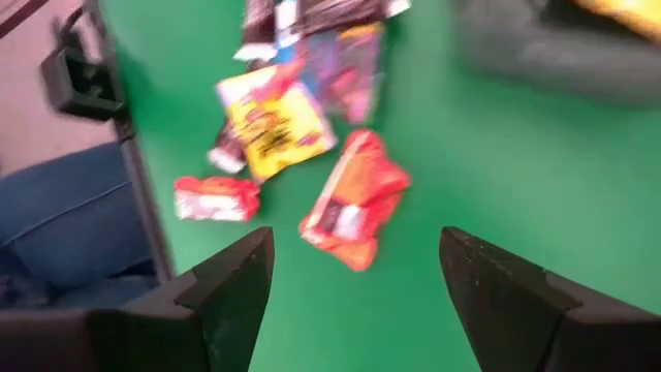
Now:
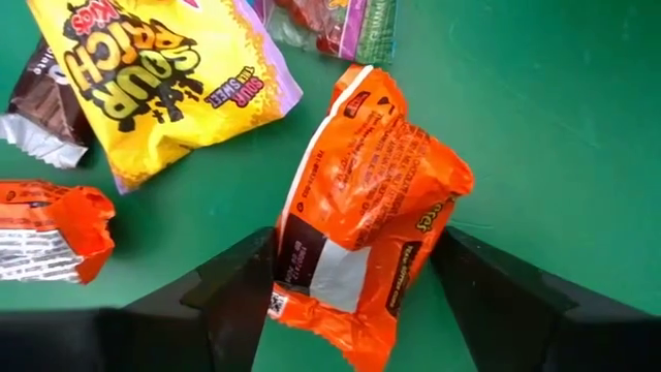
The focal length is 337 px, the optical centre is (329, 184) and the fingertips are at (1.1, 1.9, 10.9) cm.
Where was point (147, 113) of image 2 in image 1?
[271, 149]
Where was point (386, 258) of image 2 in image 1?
[373, 214]
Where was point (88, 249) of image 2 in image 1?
[249, 206]
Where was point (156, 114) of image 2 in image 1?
[275, 150]
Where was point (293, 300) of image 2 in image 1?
[325, 238]
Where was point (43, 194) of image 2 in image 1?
[232, 184]
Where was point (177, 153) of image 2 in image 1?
[282, 166]
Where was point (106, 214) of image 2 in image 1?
[256, 192]
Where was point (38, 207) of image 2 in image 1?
[230, 189]
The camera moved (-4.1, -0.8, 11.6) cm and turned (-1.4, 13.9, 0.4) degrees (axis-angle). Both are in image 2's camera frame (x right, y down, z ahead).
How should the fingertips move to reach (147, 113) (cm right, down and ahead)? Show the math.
In image 1: (271, 149)
Lens distortion: small
Without the rotation = (271, 149) rotated by (1.4, -13.9, -0.4) degrees = (181, 138)
Disparity in x = 181 - 147 = 34 px
Pixels from centre = 181 - 329 = -148 px
Depth = (focal length · move right - pixels from centre · move ahead) / disparity = (337 · (-4.1) - (-148) · 11.6) / 34 = (-1381.7 - (-1716.8)) / 34 = 335.1 / 34 = 9.9 cm
Right of the camera = (x - centre x) · depth / focal length = (147 - 329) · 9.9 / 337 = -5.3 cm
Down from the camera = (y - centre y) · depth / focal length = (113 - 184) · 9.9 / 337 = -2.1 cm
Offset = (right, down, depth) - fingertips = (-5.3, -2.1, 9.9) - (1.1, 1.9, 10.9) = (-6.4, -4.0, -1.0) cm
Between the fingers? no
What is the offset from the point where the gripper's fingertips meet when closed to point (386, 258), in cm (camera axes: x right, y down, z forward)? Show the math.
In image 1: (373, 214)
Lens distortion: small
Without the rotation = (373, 214) rotated by (1.4, -13.9, -0.4) degrees = (291, 206)
Disparity in x = 291 - 386 = -95 px
Pixels from centre = 291 - 329 = -38 px
Depth = (focal length · move right - pixels from centre · move ahead) / disparity = (337 · (-4.1) - (-38) · 11.6) / (-95) = (-1381.7 - (-440.8)) / (-95) = -940.9 / (-95) = 9.9 cm
Right of the camera = (x - centre x) · depth / focal length = (386 - 329) · 9.9 / 337 = 1.7 cm
Down from the camera = (y - centre y) · depth / focal length = (258 - 184) · 9.9 / 337 = 2.2 cm
Offset = (right, down, depth) - fingertips = (1.7, 2.2, 9.9) - (1.1, 1.9, 10.9) = (0.6, 0.3, -1.0) cm
Between the fingers? yes
